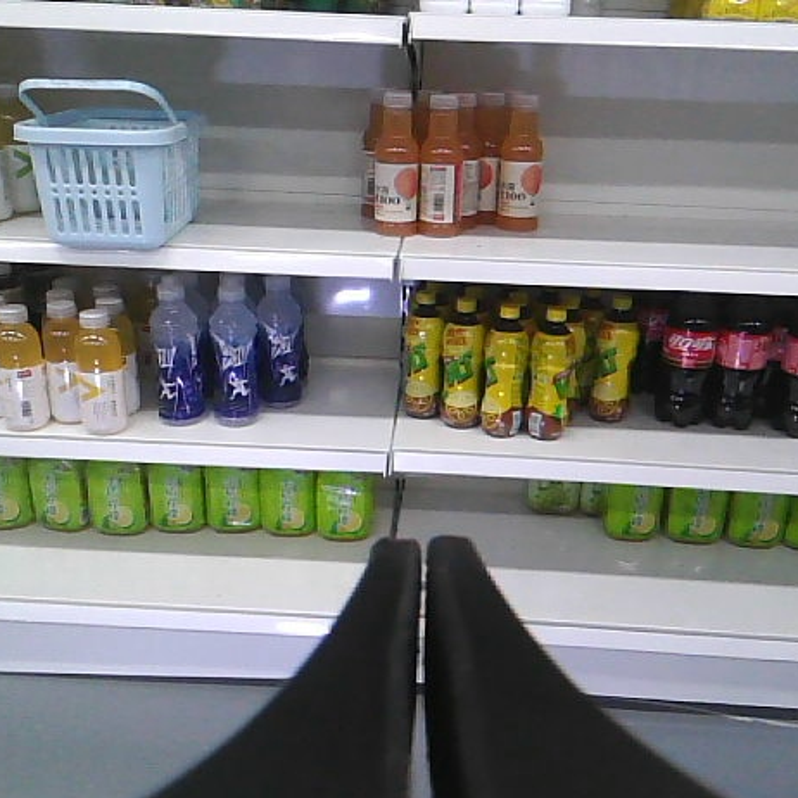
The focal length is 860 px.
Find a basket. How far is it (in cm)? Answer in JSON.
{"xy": [116, 171], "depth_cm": 108.7}
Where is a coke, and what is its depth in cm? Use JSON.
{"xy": [688, 354], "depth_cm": 132.6}
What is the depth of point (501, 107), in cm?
130.8
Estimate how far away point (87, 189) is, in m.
1.097
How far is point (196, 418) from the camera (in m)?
1.342
